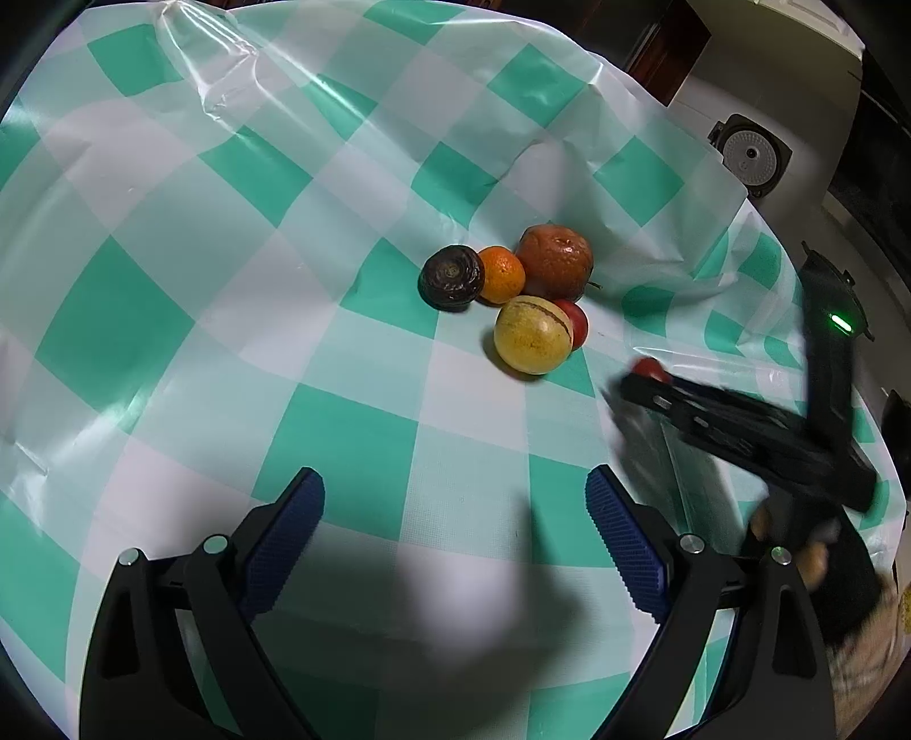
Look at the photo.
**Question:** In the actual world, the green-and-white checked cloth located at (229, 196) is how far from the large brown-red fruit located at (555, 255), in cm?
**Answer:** About 20.4 centimetres.

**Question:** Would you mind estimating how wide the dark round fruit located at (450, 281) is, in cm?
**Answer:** About 4.0 centimetres.

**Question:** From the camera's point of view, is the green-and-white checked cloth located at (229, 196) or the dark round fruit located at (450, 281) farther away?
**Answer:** The dark round fruit.

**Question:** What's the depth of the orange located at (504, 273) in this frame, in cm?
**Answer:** About 22.3 centimetres.

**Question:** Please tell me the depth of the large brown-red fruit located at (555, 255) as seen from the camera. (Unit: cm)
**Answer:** About 22.9 centimetres.

